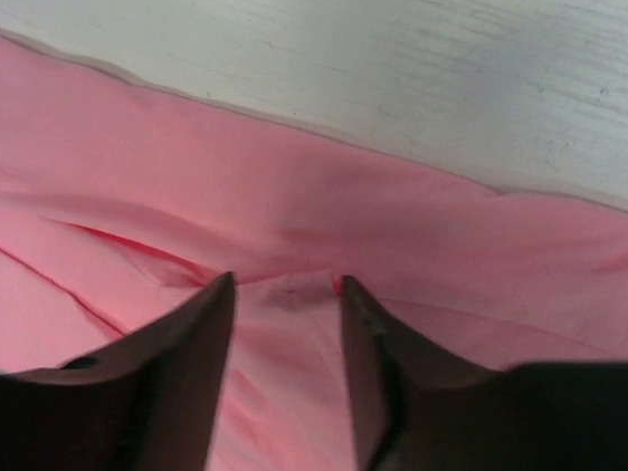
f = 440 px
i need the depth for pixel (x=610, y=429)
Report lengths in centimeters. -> 3.2 cm
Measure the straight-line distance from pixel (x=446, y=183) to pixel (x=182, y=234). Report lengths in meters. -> 0.120 m
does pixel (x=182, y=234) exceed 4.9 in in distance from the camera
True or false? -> true
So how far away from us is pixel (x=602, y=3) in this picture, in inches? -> 4.8 in
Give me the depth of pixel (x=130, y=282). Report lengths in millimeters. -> 228 mm
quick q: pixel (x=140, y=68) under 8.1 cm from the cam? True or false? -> false
